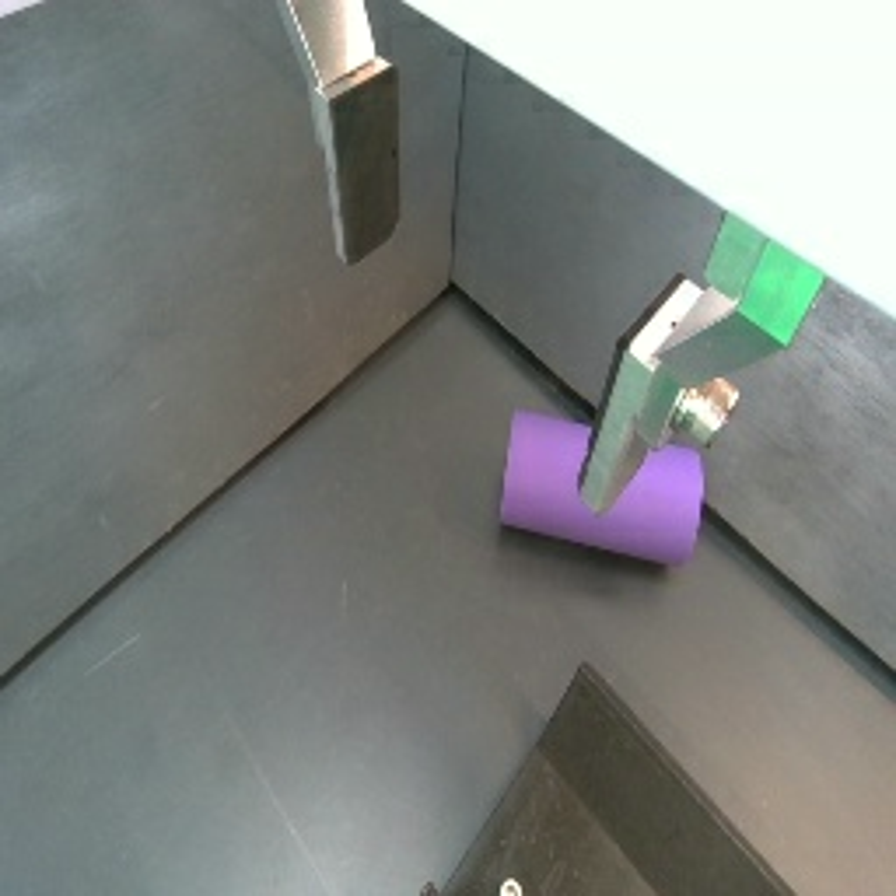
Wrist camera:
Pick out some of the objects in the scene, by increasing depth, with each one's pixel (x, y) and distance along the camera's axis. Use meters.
black metal tray: [596, 806]; 0.247 m
purple cylinder: [656, 519]; 0.279 m

